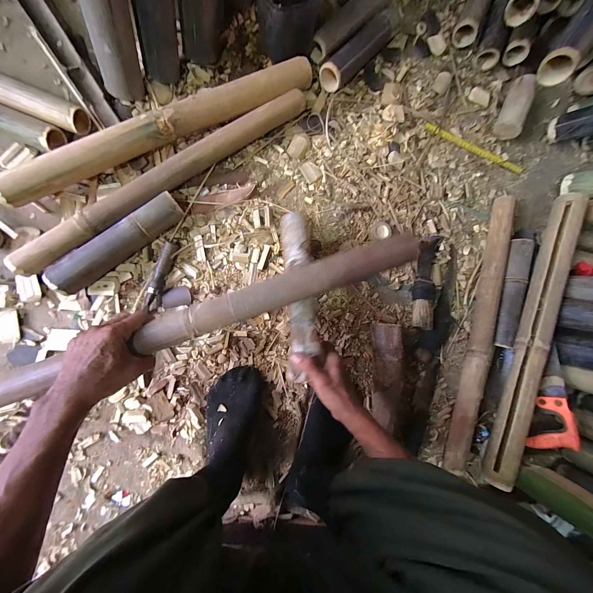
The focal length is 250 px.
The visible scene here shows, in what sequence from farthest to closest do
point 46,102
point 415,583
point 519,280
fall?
point 519,280
point 46,102
point 415,583

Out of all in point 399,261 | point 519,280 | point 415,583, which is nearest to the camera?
point 415,583

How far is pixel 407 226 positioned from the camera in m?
0.60

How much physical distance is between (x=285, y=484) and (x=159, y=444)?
269mm

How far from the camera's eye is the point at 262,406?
0.53 meters

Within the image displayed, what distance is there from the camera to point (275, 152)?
0.57 m

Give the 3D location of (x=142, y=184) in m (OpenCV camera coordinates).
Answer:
(-0.292, -0.214, 0.473)

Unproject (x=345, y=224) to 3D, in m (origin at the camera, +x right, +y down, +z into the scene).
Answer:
(0.116, -0.171, 0.590)

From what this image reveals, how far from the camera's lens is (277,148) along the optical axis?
573mm

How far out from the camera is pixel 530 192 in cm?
66.1

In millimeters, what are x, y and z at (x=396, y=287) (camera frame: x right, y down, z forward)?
(237, -22, 592)

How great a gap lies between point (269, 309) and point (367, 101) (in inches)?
23.37

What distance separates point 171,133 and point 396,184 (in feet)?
1.66

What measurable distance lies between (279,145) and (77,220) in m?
0.43

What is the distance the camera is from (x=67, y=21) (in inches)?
20.87

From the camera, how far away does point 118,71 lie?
0.47m

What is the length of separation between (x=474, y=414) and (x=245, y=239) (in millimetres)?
637

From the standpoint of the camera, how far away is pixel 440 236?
61.4 cm

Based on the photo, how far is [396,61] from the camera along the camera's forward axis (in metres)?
0.62

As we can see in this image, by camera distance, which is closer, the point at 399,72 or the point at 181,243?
the point at 181,243

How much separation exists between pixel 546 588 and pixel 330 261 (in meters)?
0.34

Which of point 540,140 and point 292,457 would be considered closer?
point 292,457
